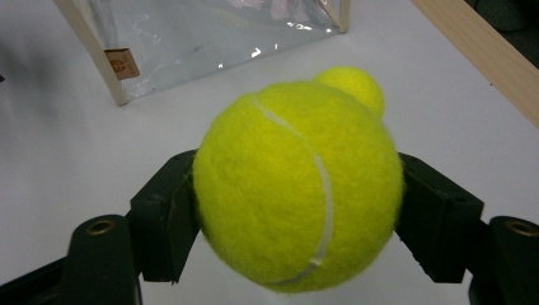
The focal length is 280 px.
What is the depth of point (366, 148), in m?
0.07
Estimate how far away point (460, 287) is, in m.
0.21
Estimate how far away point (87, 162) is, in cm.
23.1
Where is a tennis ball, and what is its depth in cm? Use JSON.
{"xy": [298, 169], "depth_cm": 6.7}
